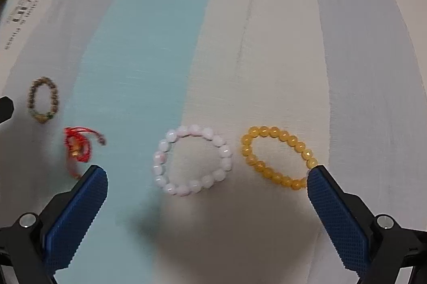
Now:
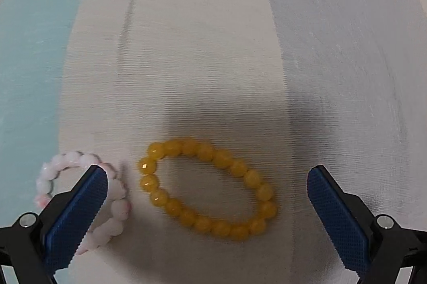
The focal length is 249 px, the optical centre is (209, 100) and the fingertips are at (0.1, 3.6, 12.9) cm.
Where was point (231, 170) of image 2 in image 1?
[295, 148]
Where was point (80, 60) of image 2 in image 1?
[204, 68]
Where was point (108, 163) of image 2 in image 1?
[220, 134]
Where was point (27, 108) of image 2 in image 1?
[153, 91]
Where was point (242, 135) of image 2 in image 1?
[303, 130]
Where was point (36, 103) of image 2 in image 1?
[163, 89]
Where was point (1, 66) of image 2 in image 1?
[123, 55]
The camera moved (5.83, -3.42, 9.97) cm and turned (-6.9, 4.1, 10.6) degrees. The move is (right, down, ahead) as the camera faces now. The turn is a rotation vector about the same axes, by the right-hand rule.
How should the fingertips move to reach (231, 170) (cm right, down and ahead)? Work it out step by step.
Same point in image 1: (295, 148)
Lens distortion: small
Without the rotation = (295, 148) rotated by (6.9, -4.1, -10.6) degrees = (279, 103)
Shift in y = 103 - 170 = -67 px
Pixels from centre = 103 - 100 = 3 px
Depth = (focal length · move down - pixels from centre · move ahead) / shift = (249 · (-3.42) - 3 · 9.97) / (-67) = (-851.58 - 29.91) / (-67) = -881.49 / (-67) = 13.2 cm
Right of the camera = (x - centre x) · depth / focal length = (231 - 209) · 13.2 / 249 = 1.2 cm
Down from the camera = (y - centre y) · depth / focal length = (170 - 100) · 13.2 / 249 = 3.7 cm
Offset = (right, down, depth) - fingertips = (1.2, 3.7, 13.2) - (0.1, 3.6, 12.9) = (1.1, 0.1, 0.3) cm
Between the fingers? yes
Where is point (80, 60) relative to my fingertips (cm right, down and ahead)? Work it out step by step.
Same point in image 1: (204, 68)
Lens distortion: too large to triangulate
Depth ≈ 15.8 cm
Right of the camera ≈ -9.2 cm
Down from the camera ≈ -2.9 cm
Offset = (right, down, depth) - fingertips = (-9.2, -2.9, 15.8) - (0.1, 3.6, 12.9) = (-9.3, -6.5, 2.9) cm
Between the fingers? no
